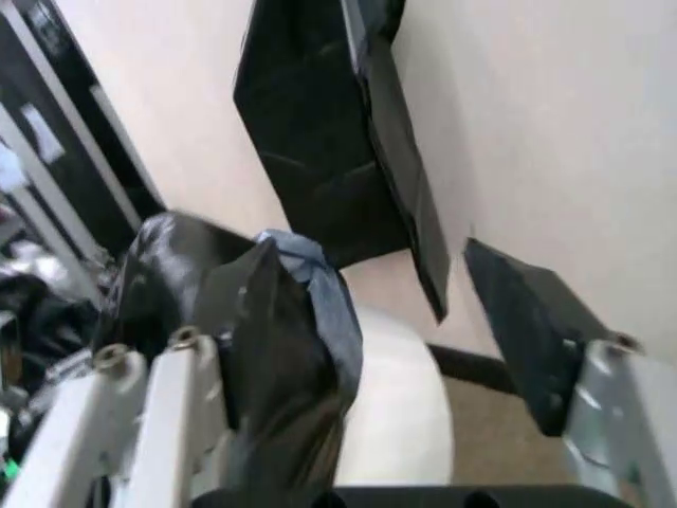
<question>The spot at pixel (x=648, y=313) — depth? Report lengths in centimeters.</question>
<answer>About 37.4 centimeters.</answer>
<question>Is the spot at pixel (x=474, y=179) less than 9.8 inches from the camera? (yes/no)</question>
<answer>No.</answer>
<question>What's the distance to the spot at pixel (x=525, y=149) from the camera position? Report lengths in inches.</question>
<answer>About 14.1 inches.</answer>
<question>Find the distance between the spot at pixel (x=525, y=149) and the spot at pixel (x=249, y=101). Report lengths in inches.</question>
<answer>About 12.5 inches.</answer>
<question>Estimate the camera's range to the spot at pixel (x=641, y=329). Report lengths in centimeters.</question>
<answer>About 38.7 centimeters.</answer>
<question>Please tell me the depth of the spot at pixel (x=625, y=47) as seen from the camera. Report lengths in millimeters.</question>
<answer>About 279 millimeters.</answer>
